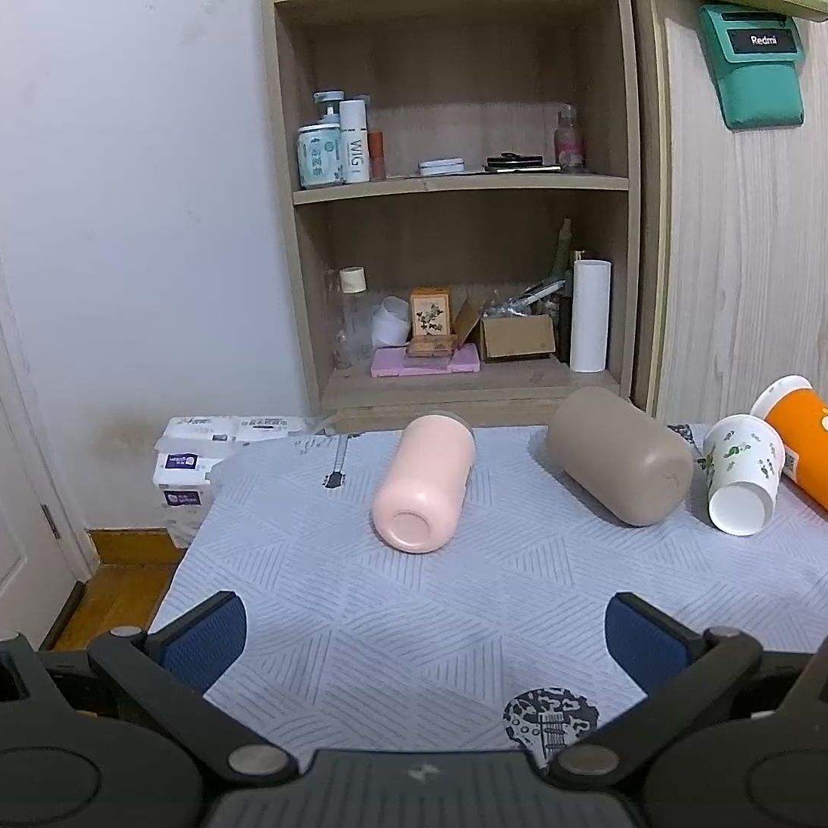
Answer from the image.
I'm about to grab the pink bottle. How wide is it?

5.4 centimetres

What's the 3D distance the paper roll located at <590, 294> to the patterned household cloth located at <473, 645>?

64.0 centimetres

